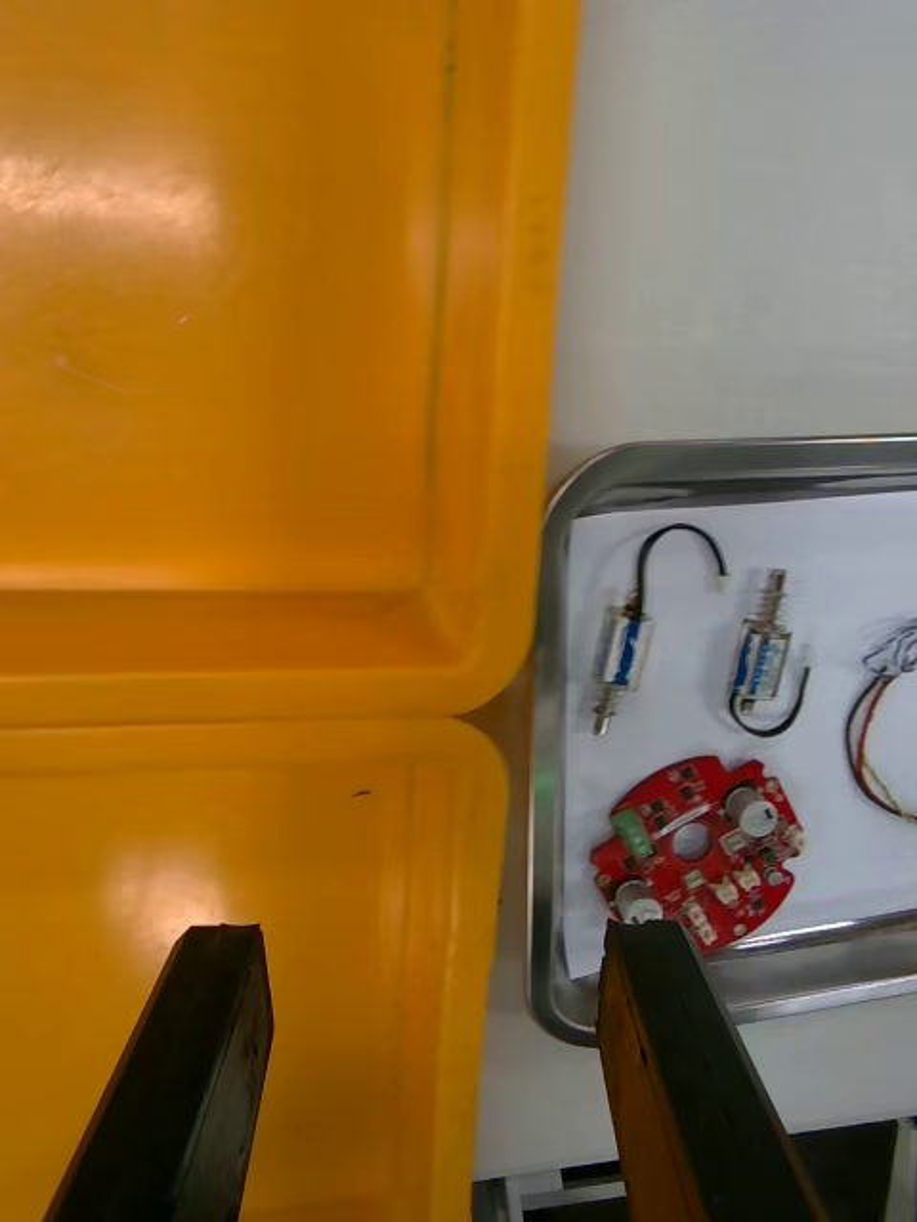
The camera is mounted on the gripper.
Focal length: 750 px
### Could you figure out which of the circuit board and the yellow bin @ [276, 363] is farther away? Reply in plain English.
I think the circuit board.

### How wide is the circuit board, so I know how far to open the claw? I need it in mm. Reply in plain English.
Something like 91 mm.

### Where along the depth axis is the metal tray, counting from the camera? I need it in mm. Reply in plain English.
I'd say 349 mm.

### Can you estimate how far the yellow bin @ [276, 363] is from the metal tray @ [877, 957]? I need it in mm. Reply in plain English.
Approximately 373 mm.

